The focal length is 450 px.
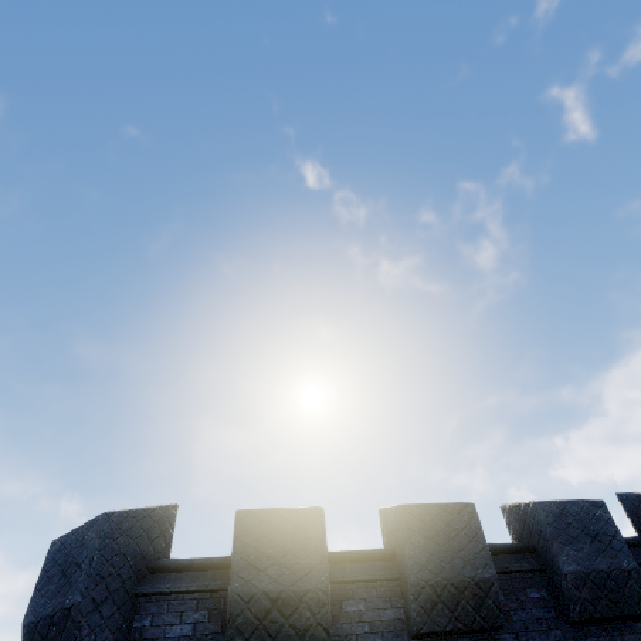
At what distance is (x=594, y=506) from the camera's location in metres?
7.41

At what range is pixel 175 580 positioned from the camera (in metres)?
6.47

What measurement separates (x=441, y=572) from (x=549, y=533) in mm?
2091

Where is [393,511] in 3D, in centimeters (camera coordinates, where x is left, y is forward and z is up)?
(-126, 728, -330)

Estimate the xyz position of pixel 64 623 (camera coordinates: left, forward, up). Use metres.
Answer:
(3.23, 5.77, -3.95)

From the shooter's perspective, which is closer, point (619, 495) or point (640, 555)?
point (640, 555)

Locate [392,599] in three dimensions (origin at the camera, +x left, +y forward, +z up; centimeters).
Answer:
(-111, 650, -432)

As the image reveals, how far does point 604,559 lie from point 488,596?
2167mm

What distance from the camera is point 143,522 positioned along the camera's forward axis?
6.98 metres

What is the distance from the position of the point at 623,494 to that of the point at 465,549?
425cm

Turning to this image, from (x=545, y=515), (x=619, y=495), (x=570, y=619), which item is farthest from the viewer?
(x=619, y=495)

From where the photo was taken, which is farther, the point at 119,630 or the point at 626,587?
the point at 626,587

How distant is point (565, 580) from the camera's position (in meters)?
6.49

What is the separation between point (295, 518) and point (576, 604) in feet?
14.7

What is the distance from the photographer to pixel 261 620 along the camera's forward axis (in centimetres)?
585

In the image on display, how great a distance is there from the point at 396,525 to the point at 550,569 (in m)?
2.62

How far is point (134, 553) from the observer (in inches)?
259

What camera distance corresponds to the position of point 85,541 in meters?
6.45

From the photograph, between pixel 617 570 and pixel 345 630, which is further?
pixel 617 570

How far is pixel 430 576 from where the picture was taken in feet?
20.7

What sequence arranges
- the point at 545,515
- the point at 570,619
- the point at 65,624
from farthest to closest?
the point at 545,515
the point at 570,619
the point at 65,624

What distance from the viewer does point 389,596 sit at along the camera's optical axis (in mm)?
6525

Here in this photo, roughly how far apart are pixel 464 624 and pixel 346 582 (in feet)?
5.85
